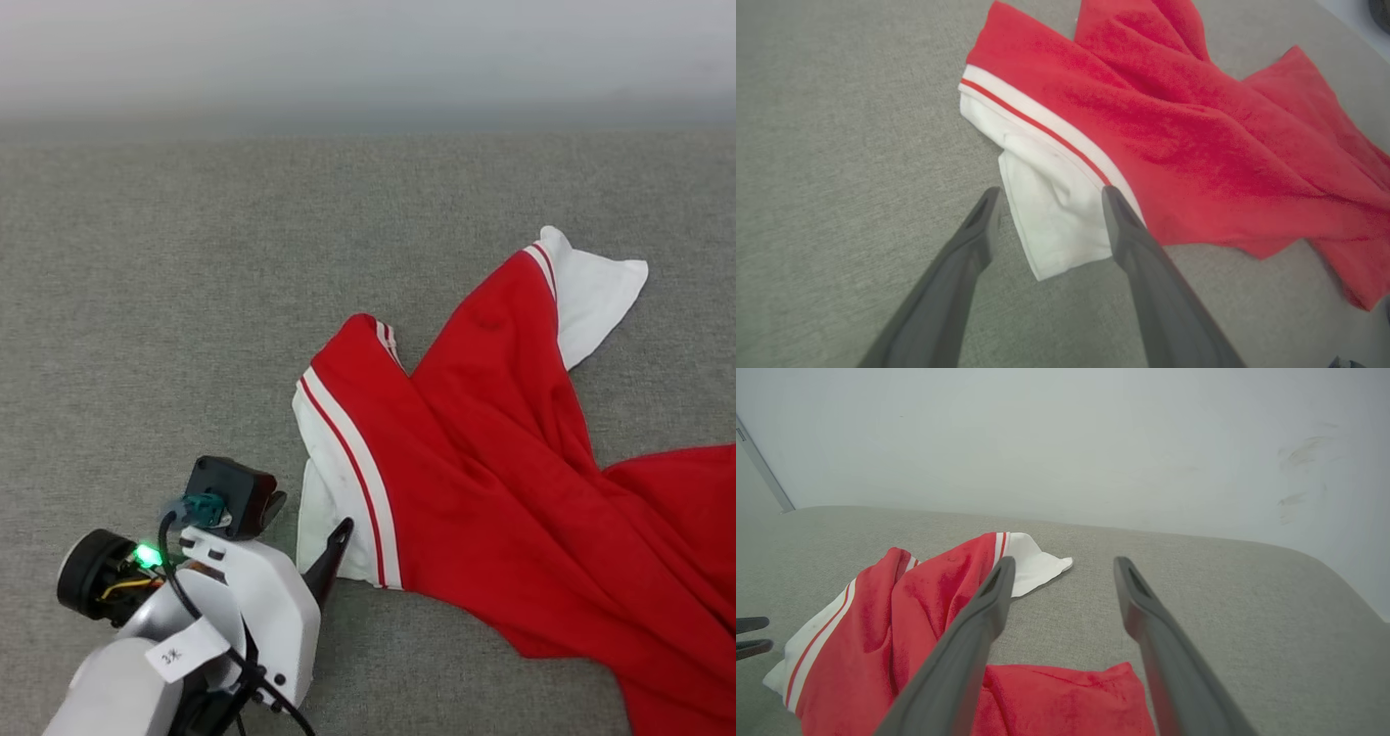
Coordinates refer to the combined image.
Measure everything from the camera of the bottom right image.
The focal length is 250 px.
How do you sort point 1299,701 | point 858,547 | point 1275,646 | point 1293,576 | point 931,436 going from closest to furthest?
point 1299,701 < point 1275,646 < point 1293,576 < point 858,547 < point 931,436

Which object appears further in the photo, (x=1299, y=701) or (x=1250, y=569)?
(x=1250, y=569)

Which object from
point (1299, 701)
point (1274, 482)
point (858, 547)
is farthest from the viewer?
point (1274, 482)

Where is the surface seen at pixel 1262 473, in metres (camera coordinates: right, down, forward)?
(0.390, -0.146, 0.470)

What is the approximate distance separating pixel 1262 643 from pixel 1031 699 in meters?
0.229

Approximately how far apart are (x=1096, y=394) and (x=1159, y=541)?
30.1 centimetres

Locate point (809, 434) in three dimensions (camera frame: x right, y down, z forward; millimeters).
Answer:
(-695, -316, 649)

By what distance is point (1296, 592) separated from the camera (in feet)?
0.979

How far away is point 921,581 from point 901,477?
21.32 inches

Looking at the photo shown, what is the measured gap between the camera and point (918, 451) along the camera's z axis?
23.82 inches

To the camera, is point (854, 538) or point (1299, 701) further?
point (854, 538)

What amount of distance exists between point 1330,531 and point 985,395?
0.774m

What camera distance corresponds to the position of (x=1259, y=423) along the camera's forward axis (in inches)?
16.89

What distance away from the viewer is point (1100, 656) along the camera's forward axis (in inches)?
9.06

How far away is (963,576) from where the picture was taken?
269 mm

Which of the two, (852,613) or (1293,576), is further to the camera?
(1293,576)

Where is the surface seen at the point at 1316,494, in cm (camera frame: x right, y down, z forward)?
(50.1, -10.8, 46.5)

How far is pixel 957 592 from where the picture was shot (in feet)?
0.825

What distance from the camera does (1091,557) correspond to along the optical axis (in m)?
0.353

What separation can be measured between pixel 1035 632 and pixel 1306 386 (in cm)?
57.3

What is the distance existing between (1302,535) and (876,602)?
2.490 feet

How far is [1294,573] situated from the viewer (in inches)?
13.16

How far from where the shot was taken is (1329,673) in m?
0.214
